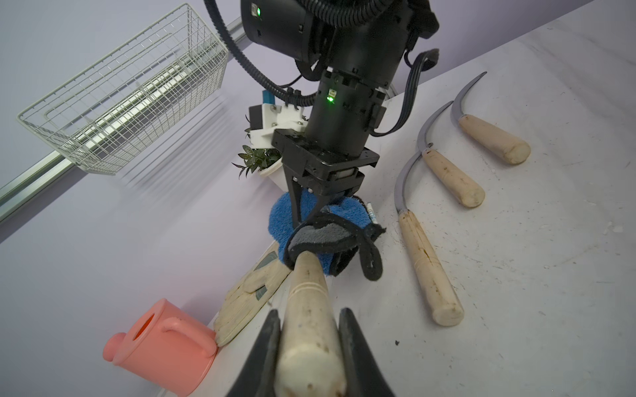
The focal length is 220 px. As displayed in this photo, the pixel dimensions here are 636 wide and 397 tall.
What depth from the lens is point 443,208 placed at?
0.882 feet

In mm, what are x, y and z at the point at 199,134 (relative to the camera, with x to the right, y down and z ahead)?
(-254, -128, 501)

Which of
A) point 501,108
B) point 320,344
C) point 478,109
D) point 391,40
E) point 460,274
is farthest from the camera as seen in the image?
point 478,109

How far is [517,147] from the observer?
230 mm

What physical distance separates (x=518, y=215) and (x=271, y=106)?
26.1 centimetres

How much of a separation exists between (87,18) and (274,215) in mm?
512

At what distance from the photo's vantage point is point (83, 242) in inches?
16.19

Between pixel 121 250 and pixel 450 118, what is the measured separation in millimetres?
659

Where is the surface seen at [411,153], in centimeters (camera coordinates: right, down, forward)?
(17.7, -7.1, 40.1)

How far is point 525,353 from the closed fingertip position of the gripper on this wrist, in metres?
0.152

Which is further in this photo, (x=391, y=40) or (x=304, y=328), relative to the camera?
(x=391, y=40)

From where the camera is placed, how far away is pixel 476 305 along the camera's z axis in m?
0.179

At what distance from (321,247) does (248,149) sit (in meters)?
0.288

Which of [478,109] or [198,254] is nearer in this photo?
[478,109]

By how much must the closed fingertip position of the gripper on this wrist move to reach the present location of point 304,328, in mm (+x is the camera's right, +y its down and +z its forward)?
(-3, -10, -23)

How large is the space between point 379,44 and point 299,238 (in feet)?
0.528

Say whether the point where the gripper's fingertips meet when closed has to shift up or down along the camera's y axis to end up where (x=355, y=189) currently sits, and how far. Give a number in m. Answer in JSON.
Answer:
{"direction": "up", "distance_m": 0.056}

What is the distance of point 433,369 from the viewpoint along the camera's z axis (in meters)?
0.170

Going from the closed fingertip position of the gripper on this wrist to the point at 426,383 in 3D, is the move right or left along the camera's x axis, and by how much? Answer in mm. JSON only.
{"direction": "right", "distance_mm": 85}

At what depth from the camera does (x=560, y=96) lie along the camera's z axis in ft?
0.866

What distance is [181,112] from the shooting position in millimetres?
447

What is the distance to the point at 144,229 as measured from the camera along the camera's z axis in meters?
0.454

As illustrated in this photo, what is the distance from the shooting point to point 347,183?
20.0cm

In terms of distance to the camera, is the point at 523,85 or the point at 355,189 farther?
the point at 523,85

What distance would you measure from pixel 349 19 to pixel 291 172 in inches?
4.81

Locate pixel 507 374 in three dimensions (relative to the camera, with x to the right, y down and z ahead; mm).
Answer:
(124, 107, 142)

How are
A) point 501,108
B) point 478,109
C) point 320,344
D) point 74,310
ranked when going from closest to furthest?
point 320,344 → point 501,108 → point 478,109 → point 74,310
